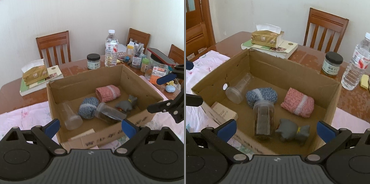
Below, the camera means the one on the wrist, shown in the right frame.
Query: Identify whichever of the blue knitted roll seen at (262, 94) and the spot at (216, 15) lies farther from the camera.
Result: the spot at (216, 15)
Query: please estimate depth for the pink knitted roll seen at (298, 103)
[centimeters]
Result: 31.7 centimeters
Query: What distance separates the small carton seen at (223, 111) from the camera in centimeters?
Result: 29.4 centimeters
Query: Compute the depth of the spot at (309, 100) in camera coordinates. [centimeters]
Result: 32.5 centimeters
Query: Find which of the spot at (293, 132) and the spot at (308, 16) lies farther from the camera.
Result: the spot at (308, 16)
